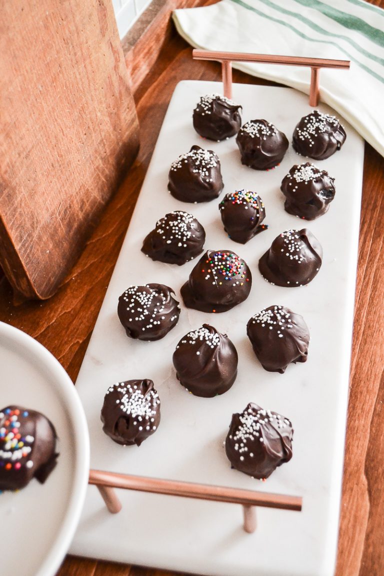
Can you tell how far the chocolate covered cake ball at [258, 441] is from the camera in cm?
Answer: The depth is 47.8 cm.
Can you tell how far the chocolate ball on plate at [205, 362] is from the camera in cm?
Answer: The depth is 50.7 cm.
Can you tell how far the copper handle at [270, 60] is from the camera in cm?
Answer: The depth is 61.7 cm.
